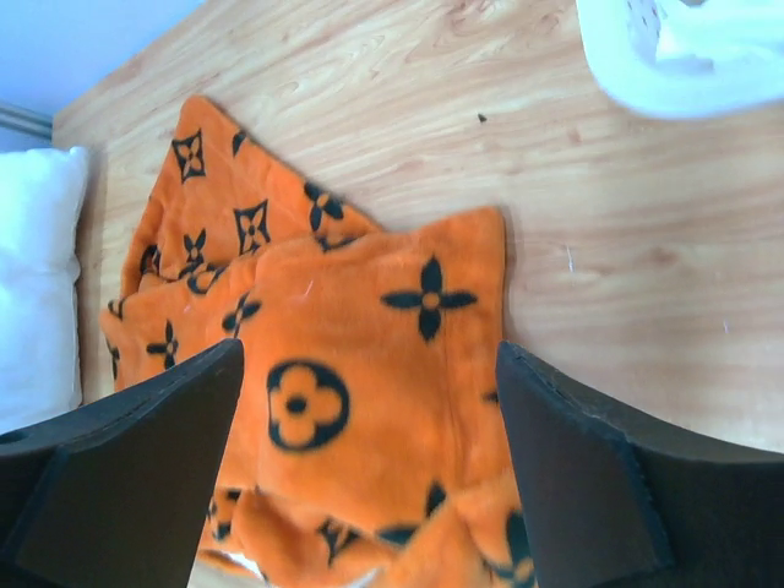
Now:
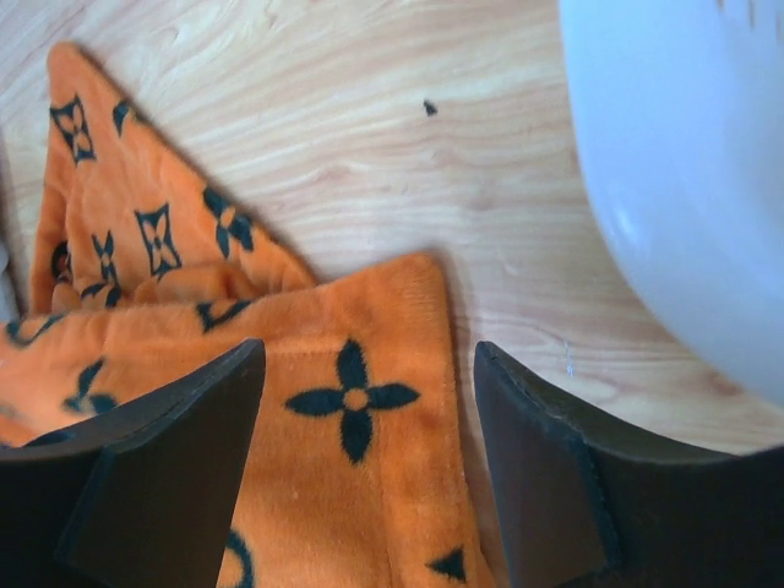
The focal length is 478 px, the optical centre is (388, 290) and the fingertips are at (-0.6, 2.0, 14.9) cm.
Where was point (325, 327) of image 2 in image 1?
[415, 249]
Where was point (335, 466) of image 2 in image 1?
[413, 341]
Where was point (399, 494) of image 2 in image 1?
[460, 358]
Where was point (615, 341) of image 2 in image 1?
[598, 241]
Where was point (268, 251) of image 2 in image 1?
[355, 218]
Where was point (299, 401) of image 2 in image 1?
[391, 296]
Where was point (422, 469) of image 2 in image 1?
[477, 343]
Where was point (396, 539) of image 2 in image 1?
[455, 385]
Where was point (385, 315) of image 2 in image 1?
[461, 241]
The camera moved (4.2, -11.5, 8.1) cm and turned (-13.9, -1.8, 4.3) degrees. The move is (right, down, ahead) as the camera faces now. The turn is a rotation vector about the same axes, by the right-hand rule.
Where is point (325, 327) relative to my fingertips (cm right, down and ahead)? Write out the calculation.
Same point in image 1: (415, 249)
Lens distortion: small
Without the rotation = (415, 249) rotated by (13.9, 1.8, -4.3) degrees = (424, 124)
Shift in y = 124 - 327 = -203 px
Pixels from centre = 124 - 290 = -166 px
Depth = (focal length × move down - pixels from centre × move ahead) / shift = (478 × (-11.5) - (-166) × 8.1) / (-203) = (-5497 - (-1344.6)) / (-203) = -4152.4 / (-203) = 20.5 cm
Right of the camera = (x - centre x) × depth / focal length = (325 - 388) × 20.5 / 478 = -2.7 cm
Down from the camera = (y - centre y) × depth / focal length = (327 - 290) × 20.5 / 478 = 1.6 cm
From the fingertips = (right, down, depth) - fingertips = (-2.7, 1.6, 20.5) - (-0.6, 2.0, 14.9) = (-2.1, -0.4, 5.6) cm
Between the fingers? no
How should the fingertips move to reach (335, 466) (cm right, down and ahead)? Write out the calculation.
Same point in image 1: (413, 341)
Lens distortion: small
Without the rotation = (413, 341) rotated by (13.9, 1.8, -4.3) degrees = (428, 222)
Shift in y = 222 - 466 = -244 px
Pixels from centre = 222 - 290 = -68 px
Depth = (focal length × move down - pixels from centre × move ahead) / shift = (478 × (-11.5) - (-68) × 8.1) / (-244) = (-5497 - (-550.8)) / (-244) = -4946.2 / (-244) = 20.3 cm
Right of the camera = (x - centre x) × depth / focal length = (335 - 388) × 20.3 / 478 = -2.3 cm
Down from the camera = (y - centre y) × depth / focal length = (466 - 290) × 20.3 / 478 = 7.5 cm
From the fingertips = (right, down, depth) - fingertips = (-2.3, 7.5, 20.3) - (-0.6, 2.0, 14.9) = (-1.7, 5.5, 5.4) cm
Between the fingers? no
